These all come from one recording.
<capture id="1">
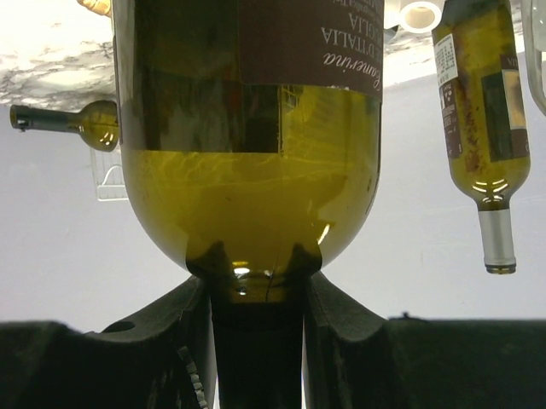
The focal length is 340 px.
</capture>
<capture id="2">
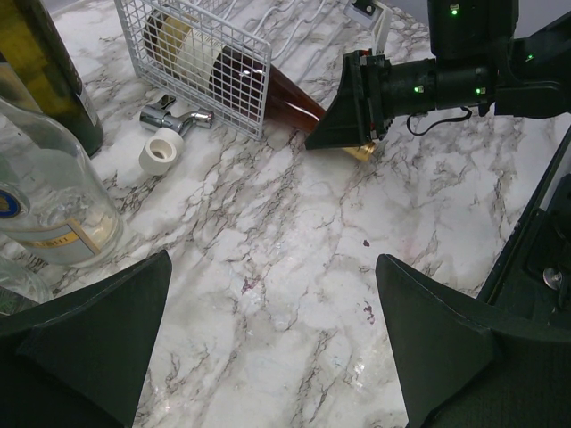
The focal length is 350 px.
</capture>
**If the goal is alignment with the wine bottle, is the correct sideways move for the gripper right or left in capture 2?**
Left

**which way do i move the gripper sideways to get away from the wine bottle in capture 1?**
Left

